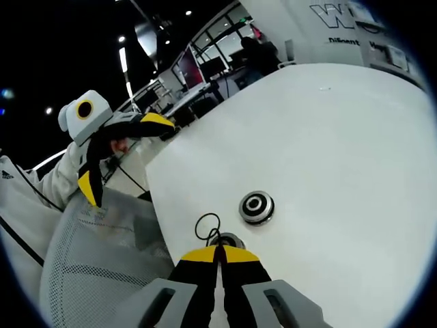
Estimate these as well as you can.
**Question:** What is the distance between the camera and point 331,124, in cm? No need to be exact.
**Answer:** 21 cm.

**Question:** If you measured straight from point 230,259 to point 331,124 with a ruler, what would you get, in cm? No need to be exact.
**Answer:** 29 cm.

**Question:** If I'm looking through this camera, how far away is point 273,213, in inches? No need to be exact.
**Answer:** 6 in.

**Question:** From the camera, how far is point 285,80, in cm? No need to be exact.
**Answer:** 52 cm.

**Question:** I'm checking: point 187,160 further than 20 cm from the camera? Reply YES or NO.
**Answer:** YES.

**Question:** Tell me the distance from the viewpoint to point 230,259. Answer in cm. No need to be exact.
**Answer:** 8 cm.

